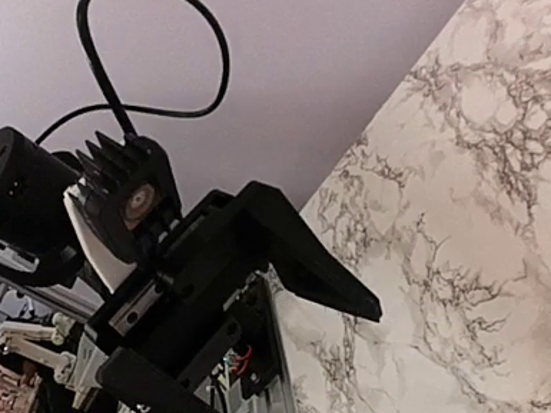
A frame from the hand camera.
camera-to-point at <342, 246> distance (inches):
23
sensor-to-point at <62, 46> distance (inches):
25
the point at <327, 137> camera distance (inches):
29
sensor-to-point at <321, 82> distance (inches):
28
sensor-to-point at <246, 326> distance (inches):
25
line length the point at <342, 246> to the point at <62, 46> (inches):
19
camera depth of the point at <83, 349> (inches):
46
